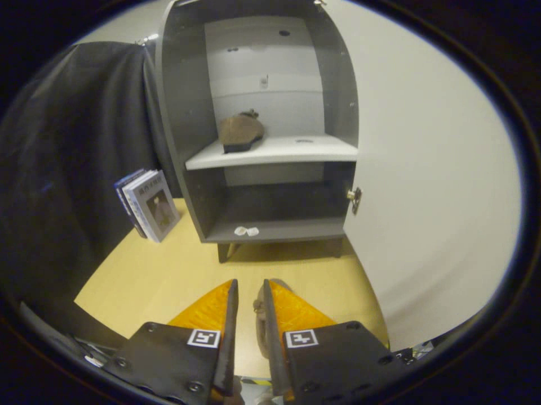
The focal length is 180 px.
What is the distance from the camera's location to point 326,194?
0.571 meters

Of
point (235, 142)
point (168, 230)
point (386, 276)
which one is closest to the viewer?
point (386, 276)

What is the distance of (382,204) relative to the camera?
9.86 inches

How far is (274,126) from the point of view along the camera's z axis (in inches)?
20.56

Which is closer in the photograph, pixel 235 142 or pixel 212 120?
pixel 235 142

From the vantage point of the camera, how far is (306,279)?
0.413 metres

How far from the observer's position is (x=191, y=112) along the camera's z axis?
0.326 meters

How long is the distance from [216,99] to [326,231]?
1.732 feet

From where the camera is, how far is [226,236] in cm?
40.5

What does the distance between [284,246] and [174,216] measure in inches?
17.07

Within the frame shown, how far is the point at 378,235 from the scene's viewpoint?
26.3 cm

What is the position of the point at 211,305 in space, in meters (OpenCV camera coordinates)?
(-0.036, 0.074, 0.095)

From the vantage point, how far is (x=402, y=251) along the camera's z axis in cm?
20.0

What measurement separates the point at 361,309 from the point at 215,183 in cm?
52.6

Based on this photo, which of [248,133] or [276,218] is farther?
[276,218]

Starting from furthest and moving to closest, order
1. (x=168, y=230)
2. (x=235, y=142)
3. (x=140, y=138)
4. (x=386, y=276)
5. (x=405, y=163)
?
(x=140, y=138) > (x=168, y=230) > (x=235, y=142) > (x=386, y=276) > (x=405, y=163)

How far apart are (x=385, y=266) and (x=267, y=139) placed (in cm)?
41.1

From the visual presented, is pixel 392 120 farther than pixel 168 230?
No

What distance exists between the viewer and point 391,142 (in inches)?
8.08

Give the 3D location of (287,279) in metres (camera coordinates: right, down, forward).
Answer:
(0.045, 0.218, 0.417)

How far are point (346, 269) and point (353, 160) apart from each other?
32.0 cm

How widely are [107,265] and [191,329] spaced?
649 millimetres

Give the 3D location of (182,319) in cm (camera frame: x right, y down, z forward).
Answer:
(-4.8, 7.4, 7.4)
